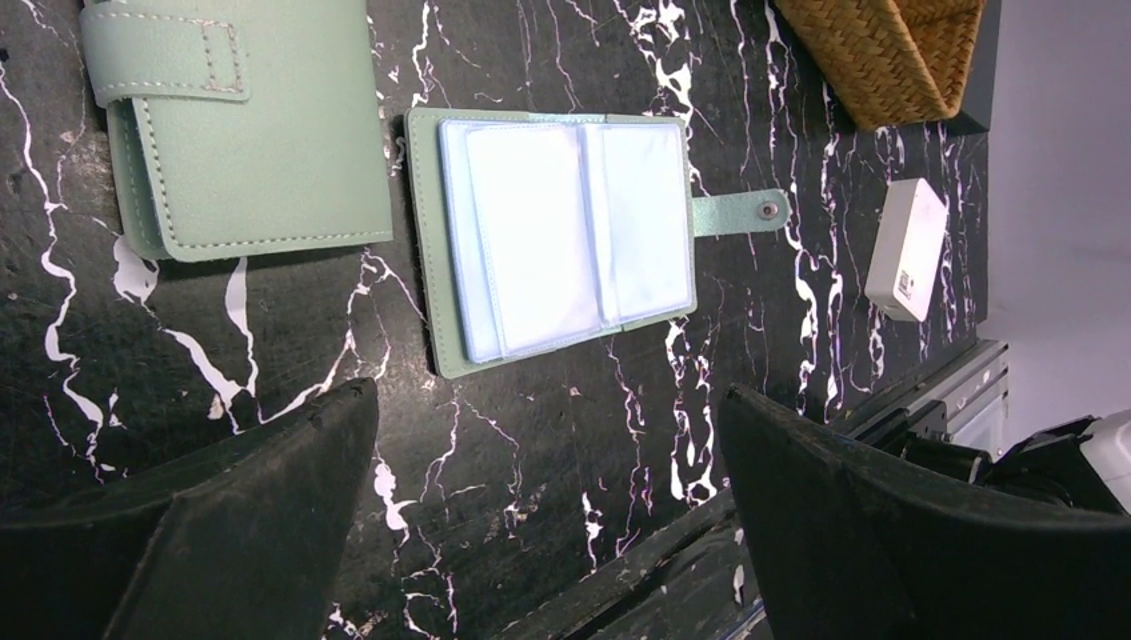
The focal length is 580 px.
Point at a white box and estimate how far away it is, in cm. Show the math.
Pixel: (912, 223)
Endpoints: (892, 319), (924, 180)
Span in the image = √((924 − 892)² + (319 − 180)²) = 143 px
True span ≈ 11.4 cm
Distance = focal length × true span ÷ span in the image = 580 × 11.4 ÷ 143 = 46.2 cm
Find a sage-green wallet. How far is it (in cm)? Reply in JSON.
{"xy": [234, 86], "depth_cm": 15.4}
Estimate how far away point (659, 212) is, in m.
0.288
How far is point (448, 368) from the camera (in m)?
0.229
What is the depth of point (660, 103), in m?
0.299
